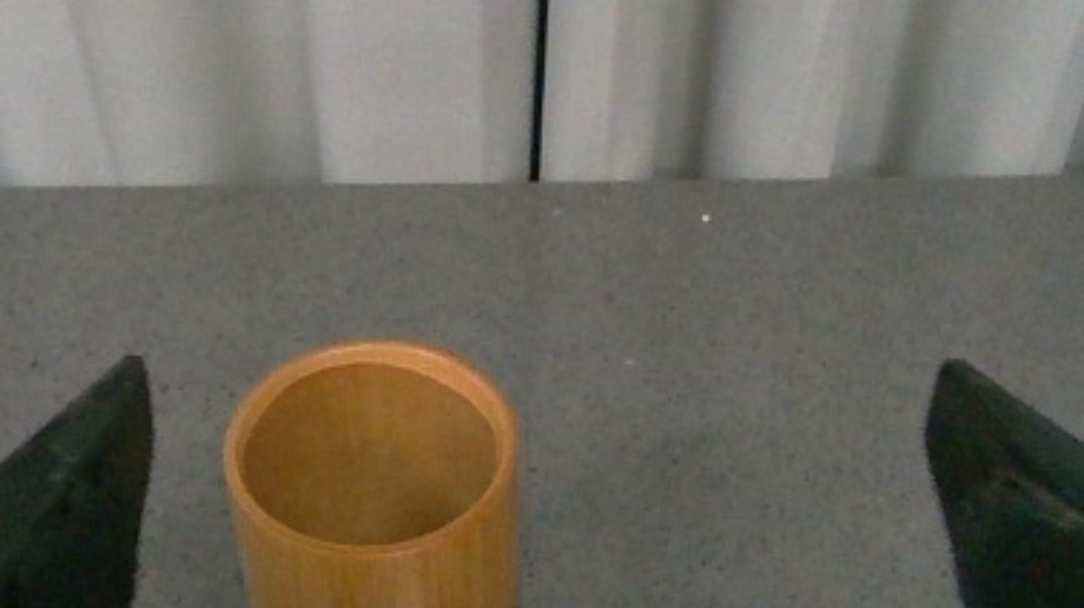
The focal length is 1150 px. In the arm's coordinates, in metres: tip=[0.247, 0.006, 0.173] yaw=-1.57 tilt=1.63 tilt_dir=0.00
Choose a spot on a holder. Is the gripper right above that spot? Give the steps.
Holder: pixel (371, 566)
Going straight down, the gripper lands: below the picture
Error right in the picture ≈ -0.027 m
Error up in the picture ≈ 0.126 m
Picture right, in the arm's axes = (cos(yaw), sin(yaw)) = (cos(-1.57), sin(-1.57)) = (0.001, -1.000)
Picture up, in the arm's axes = (-sin(yaw), cos(yaw)) = (1.000, 0.001)
Move = error right × picture right + error up × picture up = -0.027 × (0.001, -1.000) + 0.126 × (1.000, 0.001) = (0.126, 0.027) m
Target = tip + move = (0.247, 0.006) + (0.126, 0.027) = (0.373, 0.033) m
Distance to move = √(0.126² + 0.027²) = 0.129 m
Lined up (within 0.02 m)? 0.129 ≥ 0.02, so no
